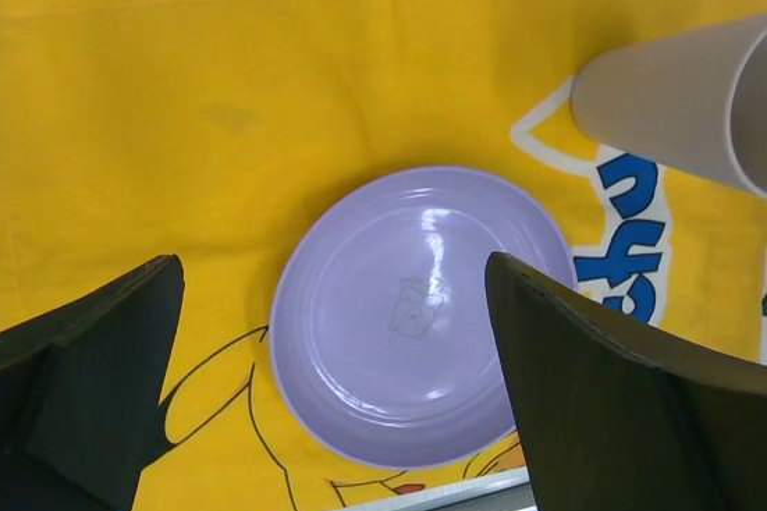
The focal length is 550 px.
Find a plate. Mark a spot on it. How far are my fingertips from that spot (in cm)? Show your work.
Where the fingertips would meet: pixel (332, 268), depth ≈ 14.9 cm
Plate: pixel (387, 368), depth ≈ 35.6 cm
Ahead = object depth − fingertip depth = 35.6 − 14.9 = 20.7 cm
Right of the fingertips ≈ 3.8 cm
Down from the fingertips ≈ 9.2 cm
Total distance = √(ahead² + right² + down²) = √(20.7² + 3.8² + 9.2²) = 23.0 cm
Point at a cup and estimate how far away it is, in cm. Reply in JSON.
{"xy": [678, 100], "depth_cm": 25.1}
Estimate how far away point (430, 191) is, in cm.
32.6
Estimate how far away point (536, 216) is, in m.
0.33
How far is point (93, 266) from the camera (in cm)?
31.3
